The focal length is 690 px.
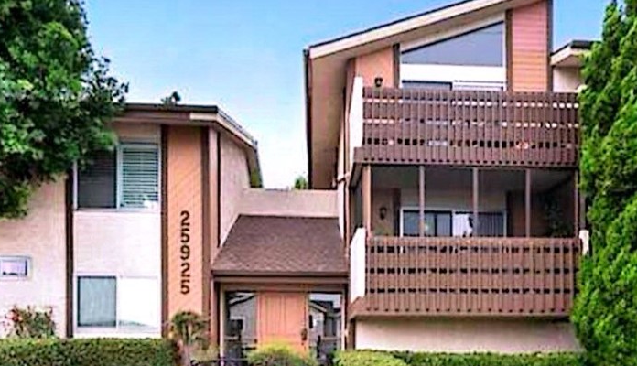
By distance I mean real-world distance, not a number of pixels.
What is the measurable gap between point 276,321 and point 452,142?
21.0 ft

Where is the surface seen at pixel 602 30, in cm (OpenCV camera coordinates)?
(489, -261, 1179)

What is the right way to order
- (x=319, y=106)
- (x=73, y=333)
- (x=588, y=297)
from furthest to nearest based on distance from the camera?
(x=319, y=106), (x=73, y=333), (x=588, y=297)

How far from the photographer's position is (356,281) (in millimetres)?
13297

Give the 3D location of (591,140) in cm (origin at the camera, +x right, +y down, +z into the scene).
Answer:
(460, -71, 1142)

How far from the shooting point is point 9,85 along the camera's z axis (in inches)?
471

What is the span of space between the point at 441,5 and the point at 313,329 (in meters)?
8.08

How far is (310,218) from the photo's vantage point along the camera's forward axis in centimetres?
1819

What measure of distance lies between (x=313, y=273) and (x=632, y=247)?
7170 millimetres

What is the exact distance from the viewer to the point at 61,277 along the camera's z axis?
1449 centimetres

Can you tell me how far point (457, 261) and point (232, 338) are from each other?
649 cm

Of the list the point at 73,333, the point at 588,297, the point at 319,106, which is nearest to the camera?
the point at 588,297

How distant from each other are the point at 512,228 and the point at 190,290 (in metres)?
7.01

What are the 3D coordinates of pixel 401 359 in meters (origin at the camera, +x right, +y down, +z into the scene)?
(1.44, 3.06, 11.66)

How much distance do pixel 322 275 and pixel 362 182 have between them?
355 centimetres

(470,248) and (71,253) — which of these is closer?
(470,248)

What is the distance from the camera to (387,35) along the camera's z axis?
14041mm

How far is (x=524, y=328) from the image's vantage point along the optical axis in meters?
12.7

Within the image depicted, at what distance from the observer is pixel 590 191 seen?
1138 cm

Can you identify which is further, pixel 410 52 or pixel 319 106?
pixel 319 106

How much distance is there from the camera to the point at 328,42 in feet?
46.2

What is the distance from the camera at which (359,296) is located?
12540 millimetres

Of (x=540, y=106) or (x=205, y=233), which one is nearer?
(x=540, y=106)
